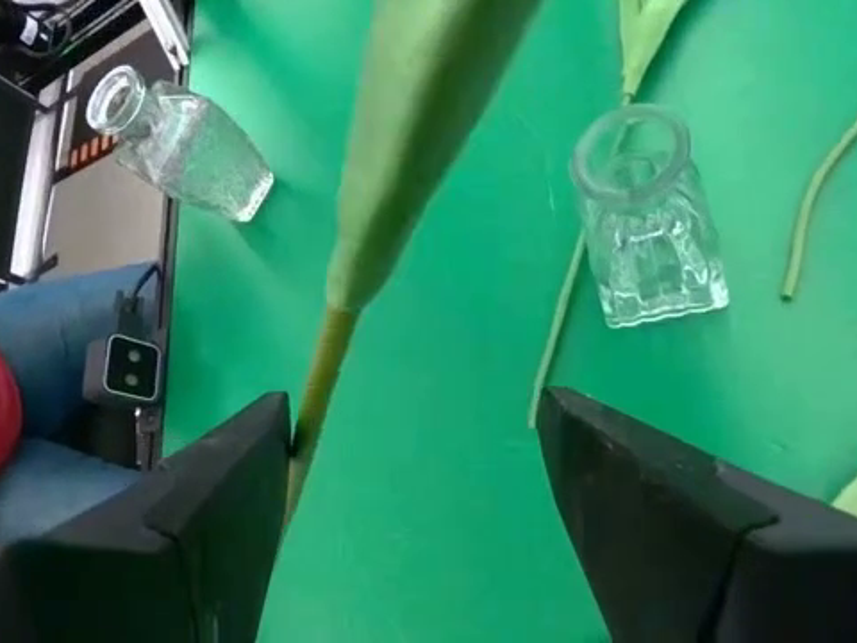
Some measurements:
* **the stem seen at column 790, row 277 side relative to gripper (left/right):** Right.
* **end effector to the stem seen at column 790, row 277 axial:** 14.7 centimetres.
